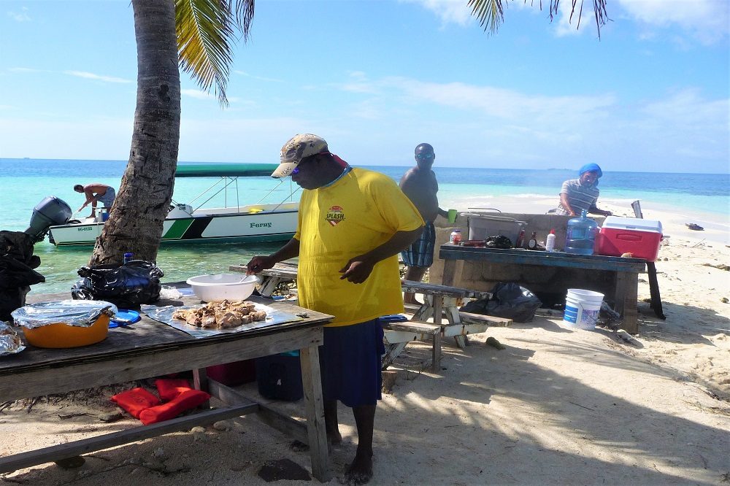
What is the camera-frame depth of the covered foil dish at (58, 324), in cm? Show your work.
Opposite edges: (11, 314), (115, 314)
Actual size parallel to the image plane: about 39.0 cm
Size in the image = 115 - 11 = 104 px
Focal length: about 540 px
Distance = focal length * actual size / size in the image = 540 * 39.0 / 104 = 202.5 cm
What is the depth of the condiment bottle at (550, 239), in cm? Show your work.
Opposite edges: (551, 228), (549, 252)
Actual size parallel to the image plane: about 29.0 cm
Size in the image = sqrt((551 - 549)^2 + (252 - 228)^2) = 24 px
Distance = focal length * actual size / size in the image = 540 * 29.0 / 24 = 652.5 cm
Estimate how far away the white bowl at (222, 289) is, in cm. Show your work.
Opposite edges: (186, 282), (258, 280)
Actual size parallel to the image plane: about 37.1 cm
Size in the image = sqrt((258 - 186)^2 + (282 - 280)^2) = 72 px
Distance = focal length * actual size / size in the image = 540 * 37.1 / 72 = 278.2 cm
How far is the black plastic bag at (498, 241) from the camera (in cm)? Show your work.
Opposite edges: (484, 242), (512, 242)
Actual size parallel to the image plane: about 35.0 cm
Size in the image = 512 - 484 = 28 px
Distance = focal length * actual size / size in the image = 540 * 35.0 / 28 = 675.0 cm
